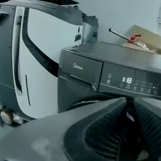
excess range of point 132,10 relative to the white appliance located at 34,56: 62.0 cm.
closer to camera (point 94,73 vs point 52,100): Point 94,73.
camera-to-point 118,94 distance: 43.0 cm.
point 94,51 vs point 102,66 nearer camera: Point 102,66.
